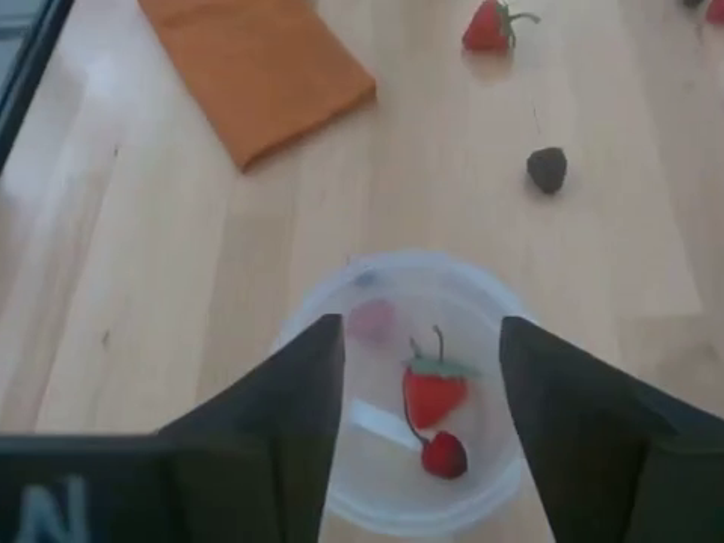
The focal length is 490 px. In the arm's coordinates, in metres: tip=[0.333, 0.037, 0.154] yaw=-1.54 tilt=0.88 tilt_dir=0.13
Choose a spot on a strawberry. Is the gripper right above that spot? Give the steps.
Strawberry: at (432, 392)
Where the gripper would land: (432, 459)
Gap right in the picture ≈ 0.002 m
Gap up in the picture ≈ 0.029 m
Picture right, in the arm's axes = (cos(yaw), sin(yaw)) = (cos(-1.54), sin(-1.54)) = (0.031, -1.000)
Picture up, in the arm's axes = (-sin(yaw), cos(yaw)) = (1.000, 0.031)
Move = gap right × picture right + gap up × picture up = 0.002 × (0.031, -1.000) + 0.029 × (1.000, 0.031) = (0.029, -0.001) m
Target = tip + move = (0.333, 0.037) + (0.029, -0.001) = (0.362, 0.036) m
Distance to move = √(0.029² + (-0.001)²) = 0.029 m
Lined up (within 0.02 m)? 0.029 ≥ 0.02, so no
